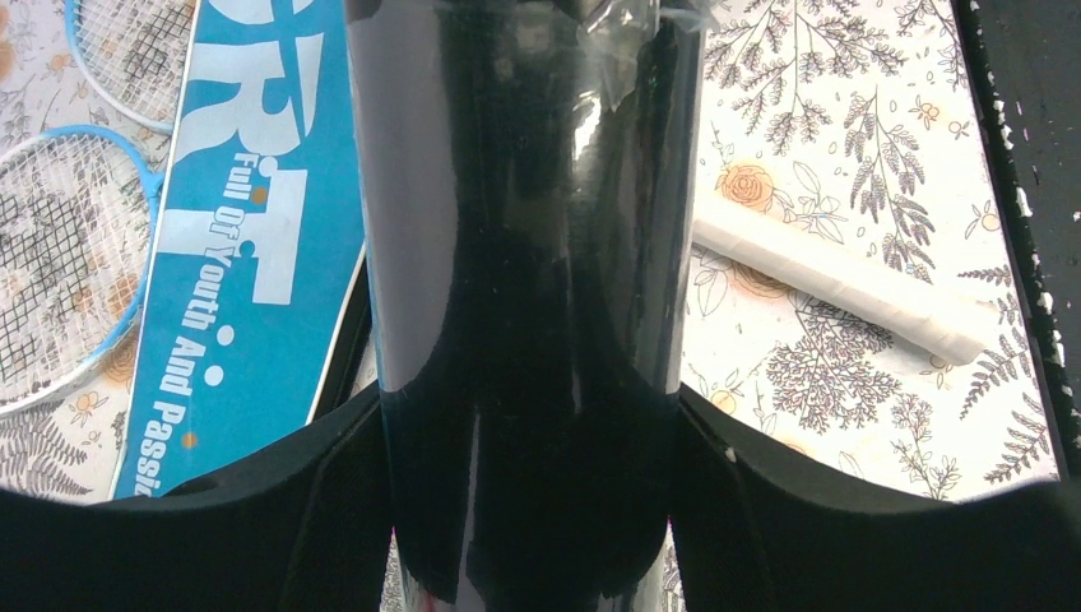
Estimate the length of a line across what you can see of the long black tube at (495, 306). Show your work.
Actual size ~ 5.6 cm
Edges: (374, 306), (682, 306)
Size in the image = 682 - 374 = 308 px
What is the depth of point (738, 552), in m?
0.08
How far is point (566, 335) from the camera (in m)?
0.09
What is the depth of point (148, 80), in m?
0.40
